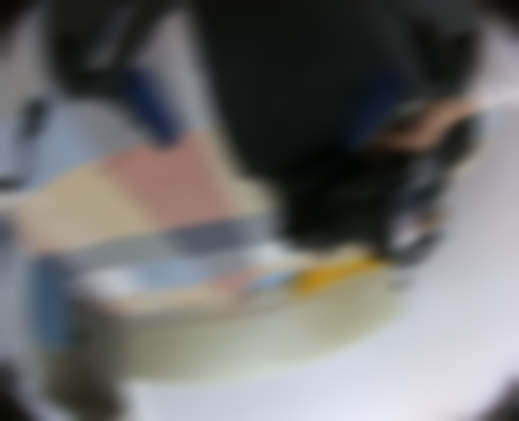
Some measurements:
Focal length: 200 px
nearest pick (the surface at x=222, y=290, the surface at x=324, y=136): surface at x=324, y=136
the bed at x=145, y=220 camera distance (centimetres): 40
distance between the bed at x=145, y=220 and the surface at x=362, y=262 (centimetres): 96
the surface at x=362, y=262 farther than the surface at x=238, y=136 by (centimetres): 68
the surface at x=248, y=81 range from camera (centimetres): 18
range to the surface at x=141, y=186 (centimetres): 32
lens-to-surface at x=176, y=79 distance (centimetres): 19
